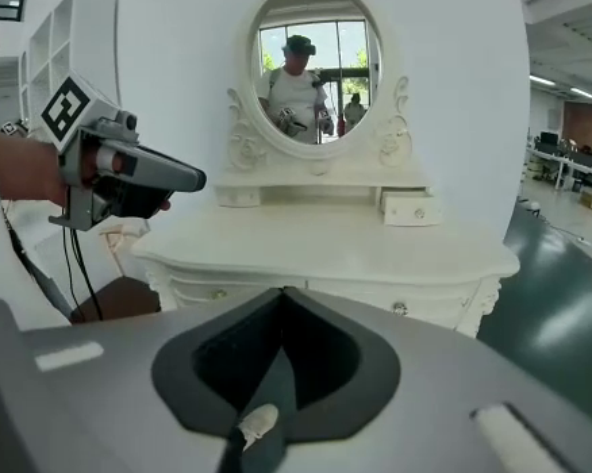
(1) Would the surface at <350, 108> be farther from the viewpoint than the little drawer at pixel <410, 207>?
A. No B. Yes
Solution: B.
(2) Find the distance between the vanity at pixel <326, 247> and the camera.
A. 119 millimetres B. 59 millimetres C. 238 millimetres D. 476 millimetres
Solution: D.
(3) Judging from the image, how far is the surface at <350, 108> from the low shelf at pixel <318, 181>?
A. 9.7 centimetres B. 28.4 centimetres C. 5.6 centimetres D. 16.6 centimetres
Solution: B.
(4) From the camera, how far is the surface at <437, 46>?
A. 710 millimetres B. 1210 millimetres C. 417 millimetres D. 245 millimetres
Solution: C.
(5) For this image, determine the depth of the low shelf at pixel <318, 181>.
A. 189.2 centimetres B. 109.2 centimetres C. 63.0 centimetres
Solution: C.
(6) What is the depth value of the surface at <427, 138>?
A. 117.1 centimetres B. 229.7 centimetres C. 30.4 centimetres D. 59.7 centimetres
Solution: D.
